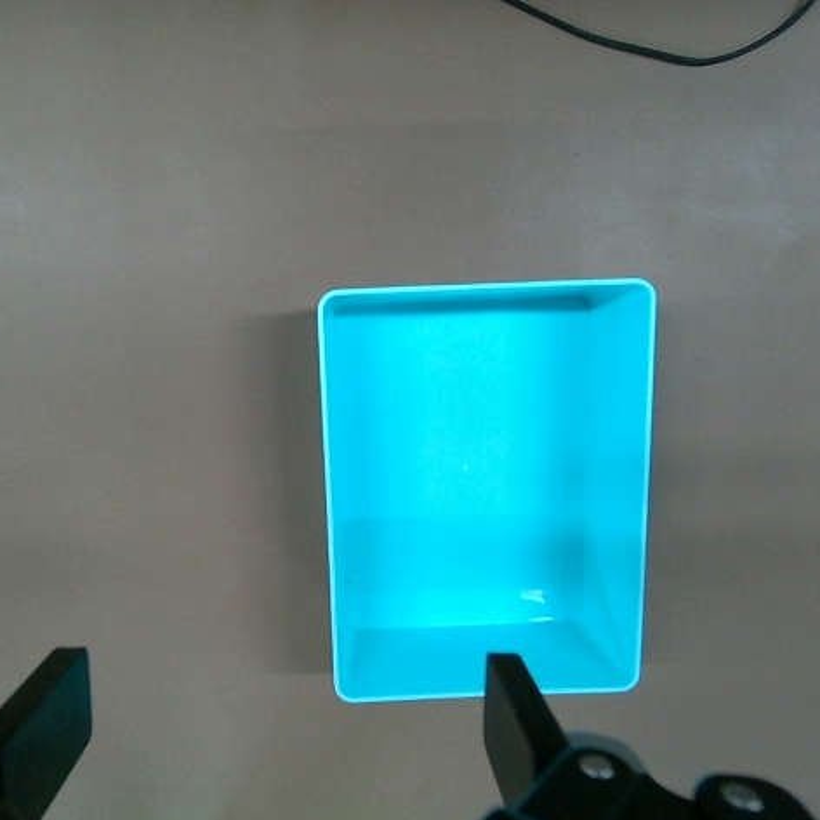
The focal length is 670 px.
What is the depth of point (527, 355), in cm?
58.2
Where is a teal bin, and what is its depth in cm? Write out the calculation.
Location: (482, 489)
Edge pixels: (327, 497), (648, 485)
Apparent size = sqrt((648 - 327)^2 + (497 - 485)^2) = 321 px
True size: about 26.4 cm
Depth = focal length * true size / apparent size = 670 * 26.4 / 321 = 55.1 cm
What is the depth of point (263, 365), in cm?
58.3
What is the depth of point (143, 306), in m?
0.57
